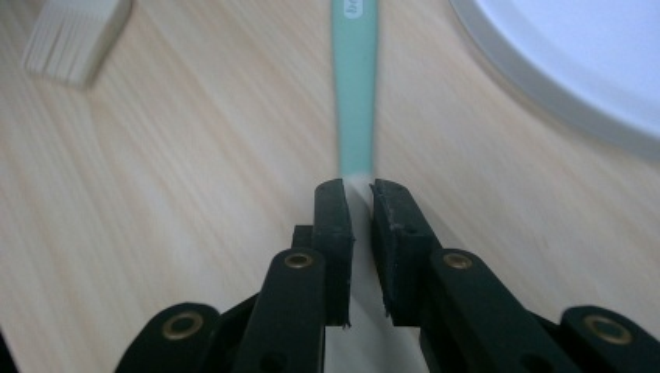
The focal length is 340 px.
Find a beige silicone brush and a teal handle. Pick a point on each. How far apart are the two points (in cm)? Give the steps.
Beige silicone brush: pixel (78, 25), depth ≈ 13.7 cm
Teal handle: pixel (347, 41), depth ≈ 12.7 cm
Gap across the image ≈ 11.0 cm
Depth gap = 13.7 - 12.7 = 1.0 cm
Total distance = sqrt(gap across the image^2 + depth gap^2) = sqrt(11.0^2 + 1.0^2) = 11.0 cm
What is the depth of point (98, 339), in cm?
11.3
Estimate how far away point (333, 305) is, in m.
0.077
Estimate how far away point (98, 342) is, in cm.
11.3
